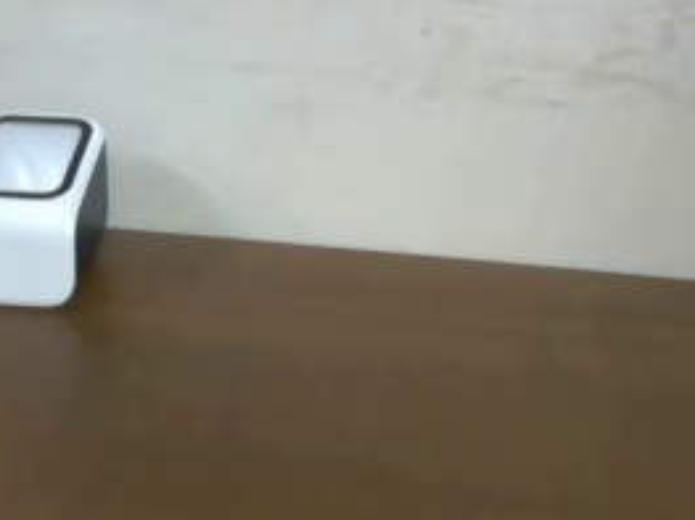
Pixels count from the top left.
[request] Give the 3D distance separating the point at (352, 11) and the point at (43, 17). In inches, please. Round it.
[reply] 8 inches
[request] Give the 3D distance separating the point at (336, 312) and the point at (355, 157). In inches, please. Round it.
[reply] 5 inches
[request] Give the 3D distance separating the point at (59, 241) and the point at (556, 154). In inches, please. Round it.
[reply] 13 inches
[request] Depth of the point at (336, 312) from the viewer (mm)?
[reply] 544 millimetres
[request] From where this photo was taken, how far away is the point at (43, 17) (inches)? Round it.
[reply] 23 inches
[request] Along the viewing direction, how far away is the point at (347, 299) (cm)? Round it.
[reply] 56 centimetres
